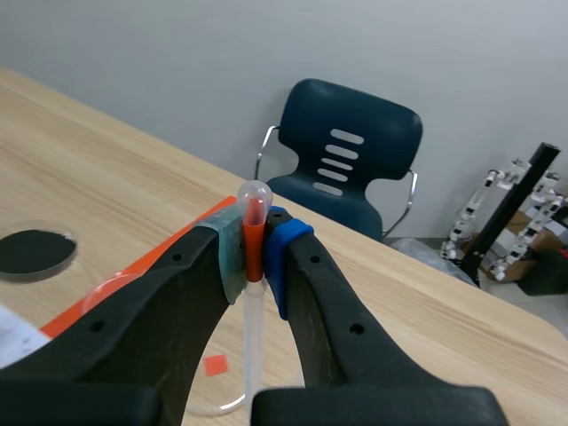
1. Work out how far the dropper located at [253, 232] is from the camera's viewpoint. Use metres. Answer in JSON.
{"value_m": 0.11}
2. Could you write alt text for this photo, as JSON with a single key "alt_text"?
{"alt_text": "A black gripper holding a slim translucent tube over a light wooden table, with a dark plastic chair in the background."}
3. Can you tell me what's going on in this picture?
A black gripper with pale green and blue wrapped fingertips holds a slim translucent tube with a reddish-orange section above a light wooden table, with a dark chair against a grey wall behind.
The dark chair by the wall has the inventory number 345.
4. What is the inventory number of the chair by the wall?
It's 345.
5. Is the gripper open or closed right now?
It is closed around a slim translucent tube.
